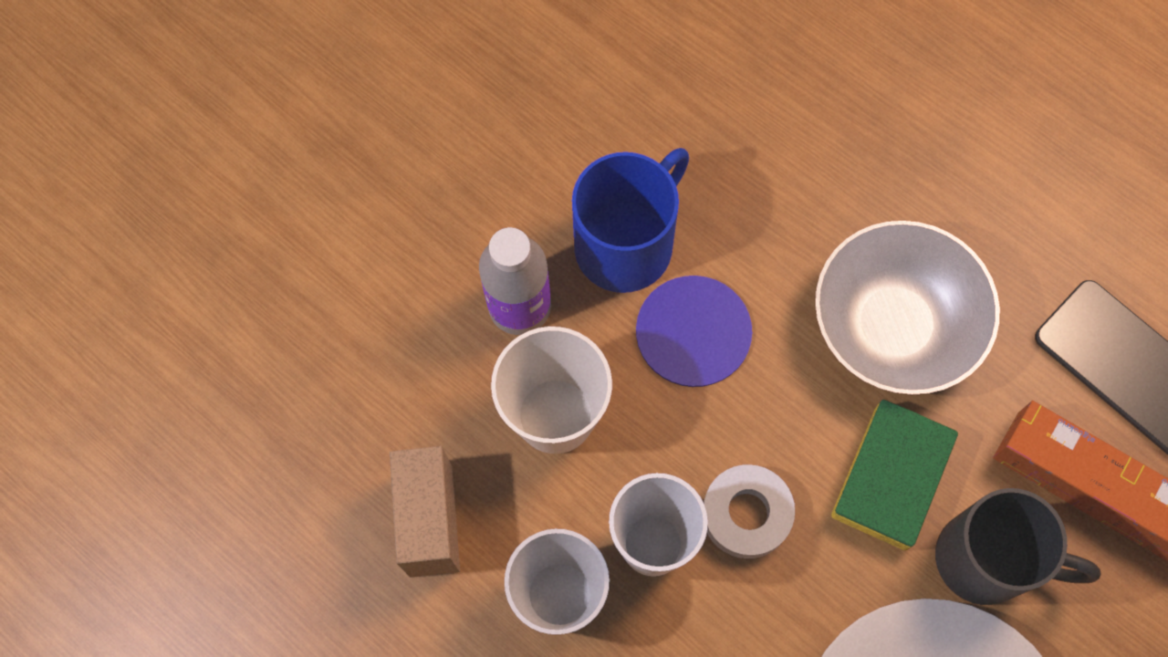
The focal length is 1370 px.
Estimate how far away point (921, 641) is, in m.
1.030
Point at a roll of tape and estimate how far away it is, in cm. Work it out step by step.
Pixel: (760, 488)
Edge pixels: (745, 466), (754, 557)
Size in the image = √((754 - 745)² + (557 - 466)²) = 91 px
Physical size ≈ 7.1 cm
Depth = focal length · physical size / size in the image = 1370 · 7.1 / 91 = 106.9 cm
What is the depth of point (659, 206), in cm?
112.3
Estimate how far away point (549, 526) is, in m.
1.069
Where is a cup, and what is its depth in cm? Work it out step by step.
Pixel: (557, 581)
Edge pixels: (505, 581), (608, 581)
Size in the image = 608 - 505 = 103 px
Physical size ≈ 7.5 cm
Depth = focal length · physical size / size in the image = 1370 · 7.5 / 103 = 99.8 cm
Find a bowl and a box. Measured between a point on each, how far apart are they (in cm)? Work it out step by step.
Bowl: pixel (907, 307), depth ≈ 111.8 cm
Box: pixel (424, 512), depth ≈ 99.9 cm
Difference across the image ≈ 41.0 cm
Depth difference = 111.8 - 99.9 = 11.9 cm
Total distance = √(difference across the image² + depth difference²) = √(41.0² + 11.9²) = 42.7 cm
